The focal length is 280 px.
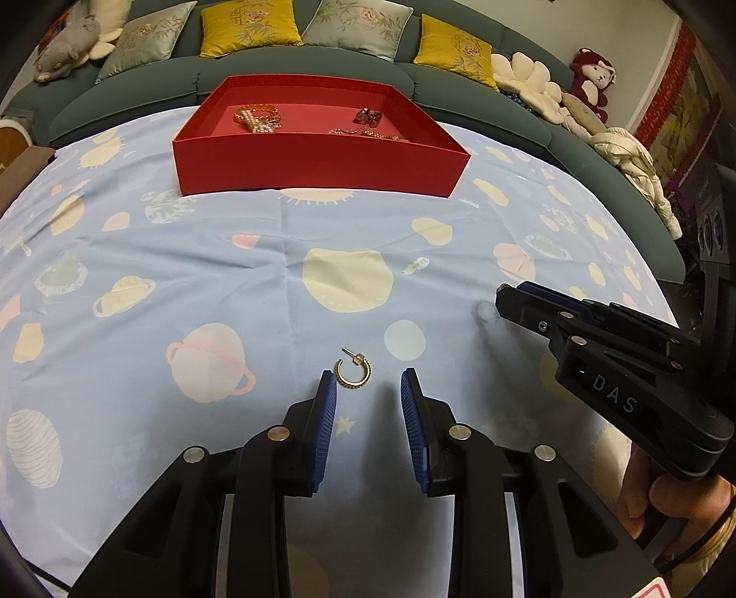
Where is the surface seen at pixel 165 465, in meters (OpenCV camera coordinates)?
(-0.091, 0.070, 0.089)

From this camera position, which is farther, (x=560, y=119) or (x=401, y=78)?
(x=560, y=119)

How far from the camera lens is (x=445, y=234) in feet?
0.700

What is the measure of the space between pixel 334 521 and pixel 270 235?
0.165 meters

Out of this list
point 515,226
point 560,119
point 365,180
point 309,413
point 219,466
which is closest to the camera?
point 219,466

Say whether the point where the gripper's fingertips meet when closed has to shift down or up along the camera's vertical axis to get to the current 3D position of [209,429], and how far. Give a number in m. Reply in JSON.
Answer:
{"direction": "down", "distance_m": 0.019}

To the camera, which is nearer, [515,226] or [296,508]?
[296,508]

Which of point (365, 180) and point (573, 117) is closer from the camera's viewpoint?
point (365, 180)

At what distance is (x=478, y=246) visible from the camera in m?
0.215

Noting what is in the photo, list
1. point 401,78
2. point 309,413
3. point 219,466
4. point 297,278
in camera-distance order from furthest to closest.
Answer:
point 401,78
point 297,278
point 309,413
point 219,466

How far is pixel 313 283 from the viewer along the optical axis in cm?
16.0

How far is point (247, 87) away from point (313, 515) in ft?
1.484

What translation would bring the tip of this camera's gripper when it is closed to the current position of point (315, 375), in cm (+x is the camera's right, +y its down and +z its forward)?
(-2.6, -0.3, 0.2)

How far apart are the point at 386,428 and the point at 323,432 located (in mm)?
45

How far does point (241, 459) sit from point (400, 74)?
3.514 ft

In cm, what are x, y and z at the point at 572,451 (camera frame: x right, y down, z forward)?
(13.2, 9.2, 13.3)

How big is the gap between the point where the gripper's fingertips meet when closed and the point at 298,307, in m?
0.056

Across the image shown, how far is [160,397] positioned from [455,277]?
190 mm

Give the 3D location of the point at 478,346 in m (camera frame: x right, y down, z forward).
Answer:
(0.065, 0.023, 0.163)

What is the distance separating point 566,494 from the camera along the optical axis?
49 millimetres

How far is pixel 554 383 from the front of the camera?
0.523 ft

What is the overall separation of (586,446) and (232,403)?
219 millimetres

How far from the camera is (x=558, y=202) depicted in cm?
34.2

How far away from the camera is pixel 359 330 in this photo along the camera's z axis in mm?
151

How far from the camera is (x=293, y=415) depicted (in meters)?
0.093

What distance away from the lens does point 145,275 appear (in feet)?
0.443

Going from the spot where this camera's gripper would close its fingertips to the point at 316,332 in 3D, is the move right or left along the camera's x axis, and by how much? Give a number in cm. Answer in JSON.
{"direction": "left", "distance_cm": 2.7}
